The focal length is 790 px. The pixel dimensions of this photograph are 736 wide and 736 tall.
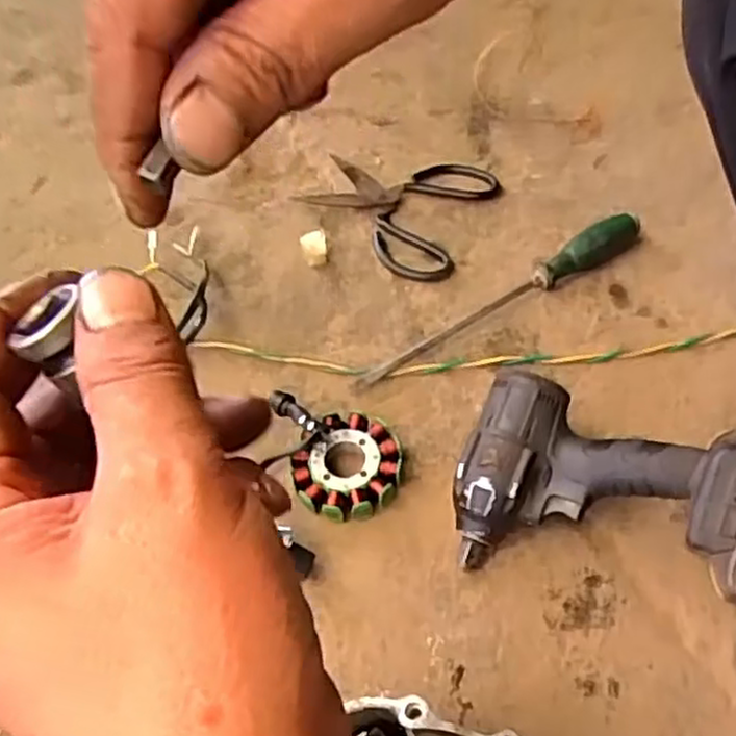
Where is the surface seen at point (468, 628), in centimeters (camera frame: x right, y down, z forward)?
(7.1, 18.4, 54.5)

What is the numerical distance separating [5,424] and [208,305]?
0.557m

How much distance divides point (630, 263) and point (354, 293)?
10.26 inches

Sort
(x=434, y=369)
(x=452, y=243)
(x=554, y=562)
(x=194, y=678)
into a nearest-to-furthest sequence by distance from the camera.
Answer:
(x=194, y=678) < (x=554, y=562) < (x=434, y=369) < (x=452, y=243)

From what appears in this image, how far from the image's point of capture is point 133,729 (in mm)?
143

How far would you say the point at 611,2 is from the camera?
0.986 metres

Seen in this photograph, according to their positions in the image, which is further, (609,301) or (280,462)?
(609,301)

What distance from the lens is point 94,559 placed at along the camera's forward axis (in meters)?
0.153

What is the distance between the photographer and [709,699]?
494 mm

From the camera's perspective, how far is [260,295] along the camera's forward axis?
0.749 meters

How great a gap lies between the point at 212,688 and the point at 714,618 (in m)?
0.483

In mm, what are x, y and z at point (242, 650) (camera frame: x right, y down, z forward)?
(-24, 54, 150)

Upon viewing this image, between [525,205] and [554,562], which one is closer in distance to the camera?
[554,562]

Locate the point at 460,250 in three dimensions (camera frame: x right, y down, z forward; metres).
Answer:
(0.090, -0.112, 0.765)

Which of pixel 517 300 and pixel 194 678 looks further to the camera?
pixel 517 300

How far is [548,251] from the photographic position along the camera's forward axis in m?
0.764

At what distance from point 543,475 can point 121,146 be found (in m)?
0.413

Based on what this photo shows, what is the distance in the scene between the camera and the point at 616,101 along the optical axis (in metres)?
0.870

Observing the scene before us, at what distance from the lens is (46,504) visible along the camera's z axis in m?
0.173

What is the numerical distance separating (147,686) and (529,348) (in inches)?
22.68

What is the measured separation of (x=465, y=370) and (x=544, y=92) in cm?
40.1

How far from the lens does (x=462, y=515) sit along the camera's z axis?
0.555 m

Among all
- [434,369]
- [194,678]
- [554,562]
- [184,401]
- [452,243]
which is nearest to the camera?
[194,678]
